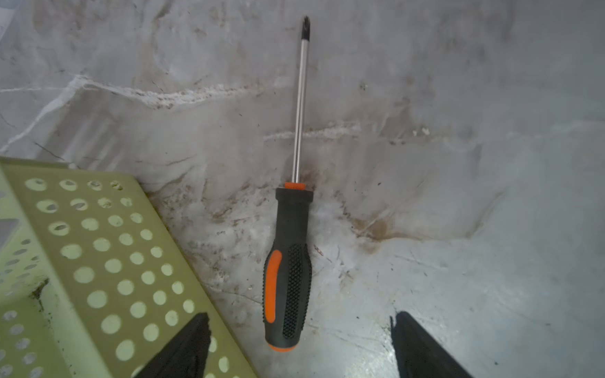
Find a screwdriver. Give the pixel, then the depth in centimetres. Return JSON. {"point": [287, 274], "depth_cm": 14}
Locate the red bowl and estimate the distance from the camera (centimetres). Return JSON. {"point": null, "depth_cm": null}
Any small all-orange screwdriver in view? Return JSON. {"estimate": false}
